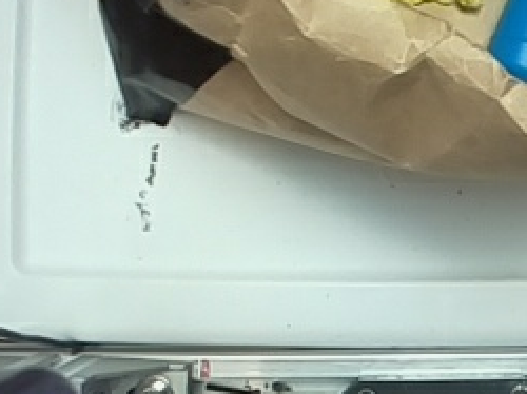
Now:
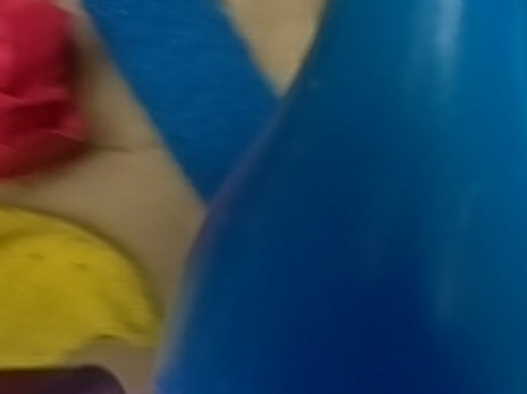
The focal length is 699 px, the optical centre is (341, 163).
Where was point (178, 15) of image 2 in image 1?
out of view
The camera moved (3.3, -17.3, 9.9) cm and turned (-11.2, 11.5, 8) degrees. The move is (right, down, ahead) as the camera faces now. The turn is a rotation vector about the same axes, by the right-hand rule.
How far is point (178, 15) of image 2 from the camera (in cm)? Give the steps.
Same point in image 1: out of view, so can't triangulate
Depth by eye ≈ 15.3 cm
